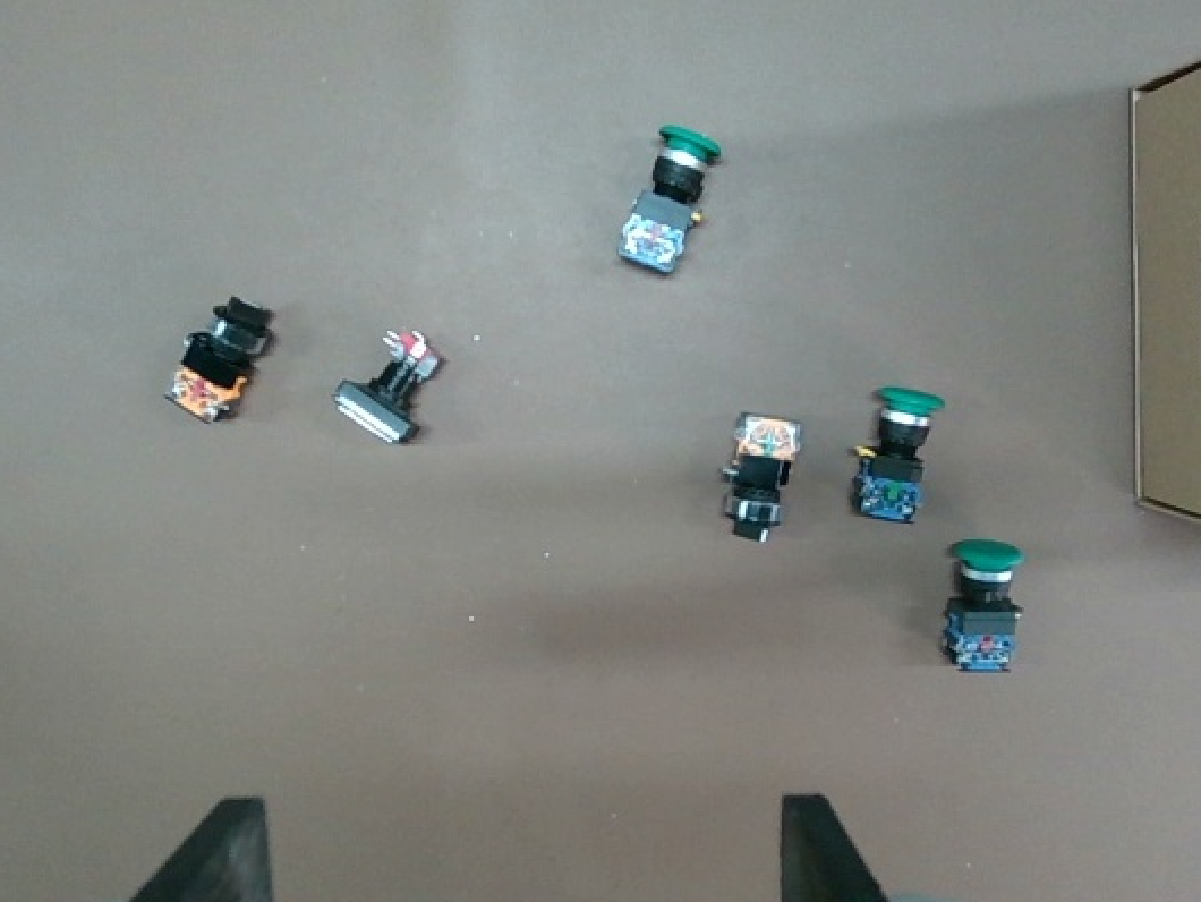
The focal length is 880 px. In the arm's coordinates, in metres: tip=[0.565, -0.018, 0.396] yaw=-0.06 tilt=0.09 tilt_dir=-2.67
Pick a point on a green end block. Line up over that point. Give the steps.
Green end block: pixel (676, 137)
Spot straight below the gripper: (607, 493)
Error right in the image ≈ 0.042 m
Error up in the image ≈ 0.212 m
Image right, in the arm's axes = (cos(yaw), sin(yaw)) = (cos(-0.06), sin(-0.06)) = (0.998, -0.060)
Image up, in the arm's axes = (-sin(yaw), cos(yaw)) = (0.060, 0.998)
Move = error right × image right + error up × image up = 0.042 × (0.998, -0.060) + 0.212 × (0.060, 0.998) = (0.055, 0.209) m
Target = tip + move = (0.565, -0.018) + (0.055, 0.209) = (0.620, 0.191) m
Distance to move = √(0.055² + 0.209²) = 0.216 m
Lined up to begin with (within 0.02 m)? 0.216 ≥ 0.02, so no
